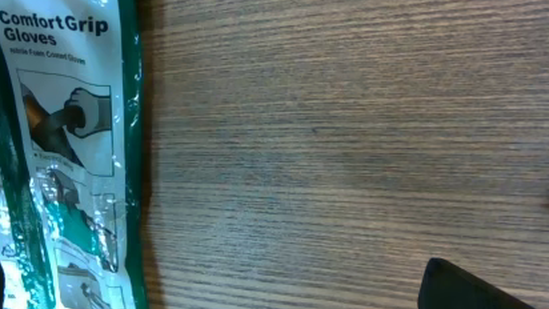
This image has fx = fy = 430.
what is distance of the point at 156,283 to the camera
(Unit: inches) 8.3in
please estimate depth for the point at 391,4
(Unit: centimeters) 13.1cm
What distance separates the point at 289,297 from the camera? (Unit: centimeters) 19.1cm
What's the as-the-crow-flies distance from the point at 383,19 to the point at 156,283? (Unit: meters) 0.158m
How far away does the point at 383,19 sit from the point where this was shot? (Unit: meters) 0.133m
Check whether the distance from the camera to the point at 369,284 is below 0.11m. nope
